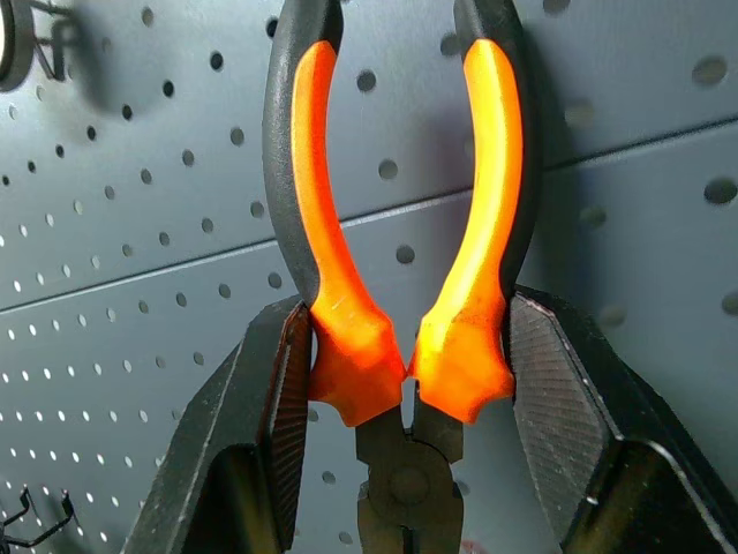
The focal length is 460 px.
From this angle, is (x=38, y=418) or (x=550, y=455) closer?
(x=550, y=455)

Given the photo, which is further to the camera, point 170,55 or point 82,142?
point 82,142

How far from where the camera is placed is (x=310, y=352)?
0.087 m

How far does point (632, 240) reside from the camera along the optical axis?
0.375ft

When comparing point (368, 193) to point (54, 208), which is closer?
point (368, 193)

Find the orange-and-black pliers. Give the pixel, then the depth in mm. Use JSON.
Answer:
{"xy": [346, 305], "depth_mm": 83}

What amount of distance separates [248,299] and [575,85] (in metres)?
0.124

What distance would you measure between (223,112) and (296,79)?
0.274 ft

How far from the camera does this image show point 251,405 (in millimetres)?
64

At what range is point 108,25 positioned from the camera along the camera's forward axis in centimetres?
16.7

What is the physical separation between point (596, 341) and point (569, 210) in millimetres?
57

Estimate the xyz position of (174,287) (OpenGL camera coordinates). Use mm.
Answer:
(-76, -5, -184)

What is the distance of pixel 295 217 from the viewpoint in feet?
0.271

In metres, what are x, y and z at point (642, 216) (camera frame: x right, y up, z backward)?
(0.070, 0.015, -0.112)

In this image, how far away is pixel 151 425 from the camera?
20.6cm

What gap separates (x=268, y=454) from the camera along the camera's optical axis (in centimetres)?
6.2

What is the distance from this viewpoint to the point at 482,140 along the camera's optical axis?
8.6cm

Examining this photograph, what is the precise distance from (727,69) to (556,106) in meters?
0.035
